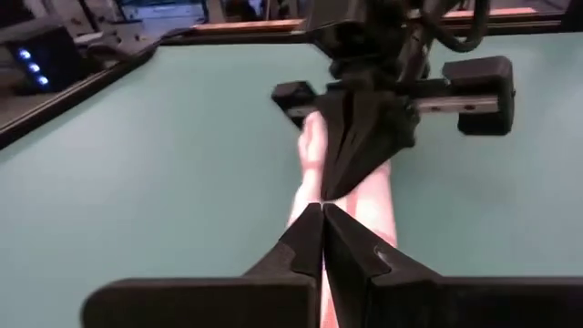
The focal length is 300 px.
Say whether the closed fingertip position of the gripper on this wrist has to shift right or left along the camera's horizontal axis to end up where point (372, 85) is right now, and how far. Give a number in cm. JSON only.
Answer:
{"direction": "right", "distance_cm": 4.5}

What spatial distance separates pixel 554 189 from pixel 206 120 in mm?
385

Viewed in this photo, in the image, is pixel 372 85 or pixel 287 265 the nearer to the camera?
pixel 287 265

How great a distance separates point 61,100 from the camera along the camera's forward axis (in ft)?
1.448

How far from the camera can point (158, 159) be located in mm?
345

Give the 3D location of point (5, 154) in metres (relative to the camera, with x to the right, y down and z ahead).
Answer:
(-0.384, -0.017, 0.389)

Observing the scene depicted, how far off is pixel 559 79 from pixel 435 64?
6.06 inches

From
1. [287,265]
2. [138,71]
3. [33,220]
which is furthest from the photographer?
[138,71]

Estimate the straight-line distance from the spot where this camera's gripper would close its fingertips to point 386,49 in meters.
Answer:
0.148

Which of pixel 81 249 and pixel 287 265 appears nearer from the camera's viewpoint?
pixel 287 265

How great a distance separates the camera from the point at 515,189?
0.240m

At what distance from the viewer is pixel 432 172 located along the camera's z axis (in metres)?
0.269

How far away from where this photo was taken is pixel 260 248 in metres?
0.226

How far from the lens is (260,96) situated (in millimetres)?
453

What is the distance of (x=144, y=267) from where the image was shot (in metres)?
0.224

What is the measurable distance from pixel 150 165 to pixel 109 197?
56 millimetres

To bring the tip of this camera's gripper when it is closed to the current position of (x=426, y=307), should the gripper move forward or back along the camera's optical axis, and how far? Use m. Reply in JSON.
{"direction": "back", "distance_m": 0.072}

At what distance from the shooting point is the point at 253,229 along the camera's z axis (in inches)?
9.54

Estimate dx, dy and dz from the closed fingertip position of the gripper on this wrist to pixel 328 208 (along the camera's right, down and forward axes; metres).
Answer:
(0.002, -0.005, -0.008)

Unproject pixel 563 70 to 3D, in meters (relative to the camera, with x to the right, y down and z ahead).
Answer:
(0.369, -0.132, 0.400)

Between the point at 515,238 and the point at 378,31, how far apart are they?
0.172 metres

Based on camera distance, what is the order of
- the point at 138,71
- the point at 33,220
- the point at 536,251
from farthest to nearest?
the point at 138,71 > the point at 33,220 > the point at 536,251

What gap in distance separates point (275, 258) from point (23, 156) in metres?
0.473

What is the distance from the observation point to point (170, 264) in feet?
0.734

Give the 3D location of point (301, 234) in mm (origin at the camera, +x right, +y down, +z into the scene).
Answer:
(2, 18, 79)

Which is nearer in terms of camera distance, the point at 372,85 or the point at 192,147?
the point at 372,85

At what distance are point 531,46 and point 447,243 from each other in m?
0.468
